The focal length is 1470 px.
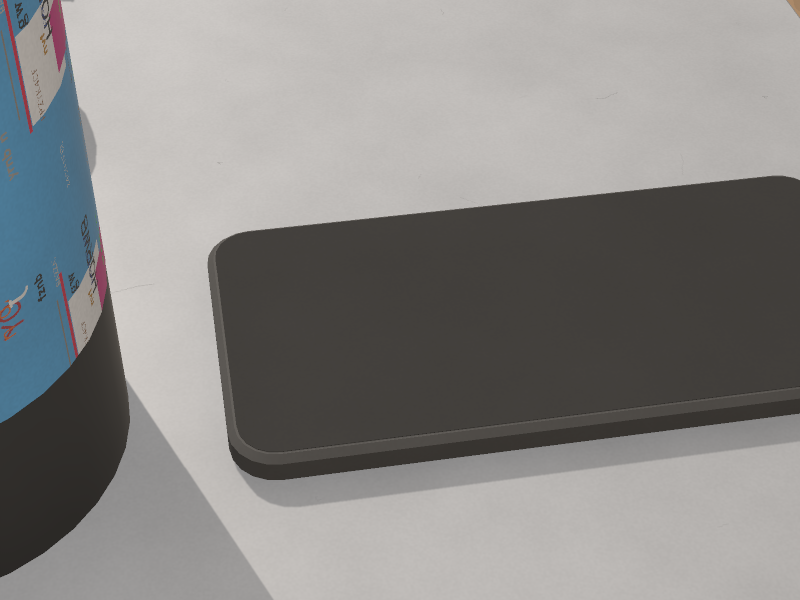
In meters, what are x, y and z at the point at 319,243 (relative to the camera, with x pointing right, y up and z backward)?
(-0.019, 0.013, -0.347)

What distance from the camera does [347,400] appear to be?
12.22 inches

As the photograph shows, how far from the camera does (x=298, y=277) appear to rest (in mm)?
338

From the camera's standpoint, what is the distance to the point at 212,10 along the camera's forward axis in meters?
0.43

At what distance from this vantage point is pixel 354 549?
292 mm

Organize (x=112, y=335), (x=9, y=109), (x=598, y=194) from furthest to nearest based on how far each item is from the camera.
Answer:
1. (x=598, y=194)
2. (x=112, y=335)
3. (x=9, y=109)

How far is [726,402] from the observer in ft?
1.02

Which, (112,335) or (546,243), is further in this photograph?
(546,243)

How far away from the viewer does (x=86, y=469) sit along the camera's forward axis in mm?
292

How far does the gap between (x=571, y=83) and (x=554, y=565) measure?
0.543 ft

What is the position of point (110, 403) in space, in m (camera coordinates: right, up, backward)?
(-0.059, -0.021, -0.297)

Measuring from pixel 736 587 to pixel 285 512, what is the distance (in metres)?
0.09

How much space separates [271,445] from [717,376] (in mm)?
97

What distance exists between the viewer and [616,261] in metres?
0.34

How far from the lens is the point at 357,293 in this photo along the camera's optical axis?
334 millimetres

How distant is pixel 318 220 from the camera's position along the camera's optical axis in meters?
0.37

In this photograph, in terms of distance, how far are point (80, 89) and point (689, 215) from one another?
170 millimetres

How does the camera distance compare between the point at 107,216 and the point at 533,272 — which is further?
the point at 107,216

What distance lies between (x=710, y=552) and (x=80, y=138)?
0.480 feet

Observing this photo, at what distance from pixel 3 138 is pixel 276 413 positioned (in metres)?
0.10

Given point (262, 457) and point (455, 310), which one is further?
point (455, 310)

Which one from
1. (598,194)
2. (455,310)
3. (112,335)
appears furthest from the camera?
(598,194)

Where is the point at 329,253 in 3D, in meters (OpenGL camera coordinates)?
(-0.017, 0.011, -0.344)
